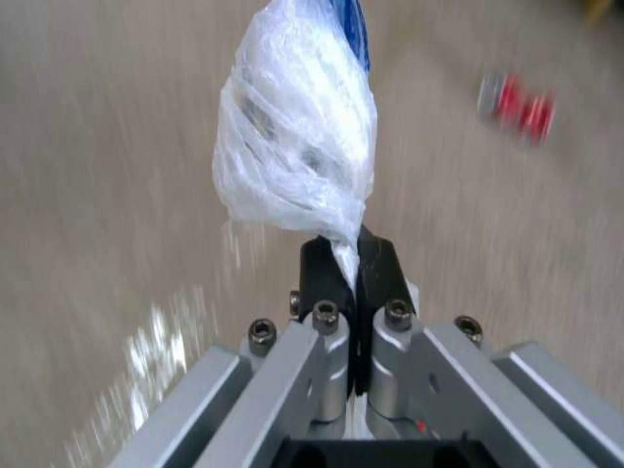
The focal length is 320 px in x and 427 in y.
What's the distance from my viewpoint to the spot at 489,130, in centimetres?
54.8 cm, roughly.

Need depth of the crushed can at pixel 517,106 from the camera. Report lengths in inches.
Depth: 22.2 in.

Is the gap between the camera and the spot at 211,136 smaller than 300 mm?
No

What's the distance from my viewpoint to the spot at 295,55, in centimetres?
10.1 cm, roughly.

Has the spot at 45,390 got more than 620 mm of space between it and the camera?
No

